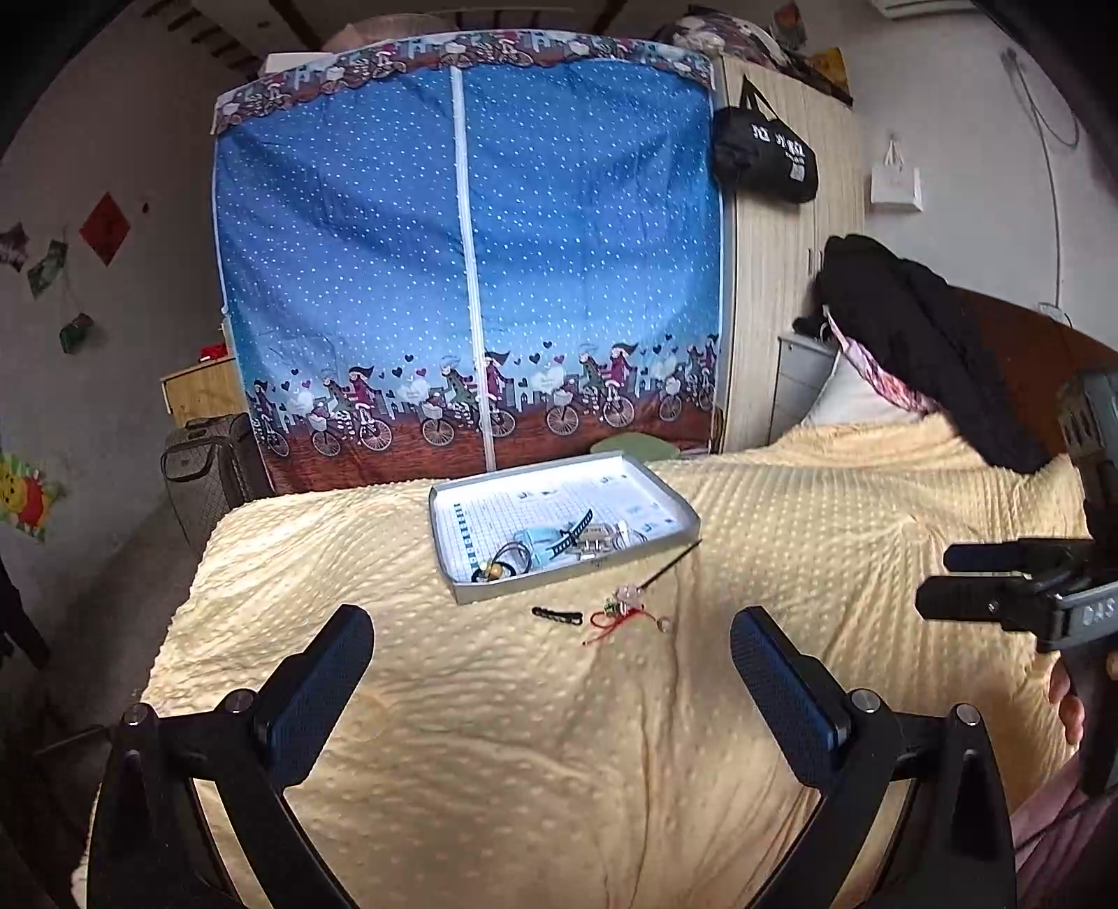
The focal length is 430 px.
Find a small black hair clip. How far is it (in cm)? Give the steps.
Location: (557, 616)
Edges: (531, 612), (583, 619)
Span in the image = √((583 − 531)² + (619 − 612)²) = 52 px
True span ≈ 5.9 cm
Depth = focal length × true span / span in the image = 430 × 5.9 / 52 = 48.8 cm
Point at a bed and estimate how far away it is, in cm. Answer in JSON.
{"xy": [490, 770], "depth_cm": 28.3}
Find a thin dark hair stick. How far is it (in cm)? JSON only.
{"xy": [676, 560], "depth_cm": 55.3}
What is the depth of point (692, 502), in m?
0.67
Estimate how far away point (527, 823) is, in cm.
23.4
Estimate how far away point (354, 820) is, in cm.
23.2
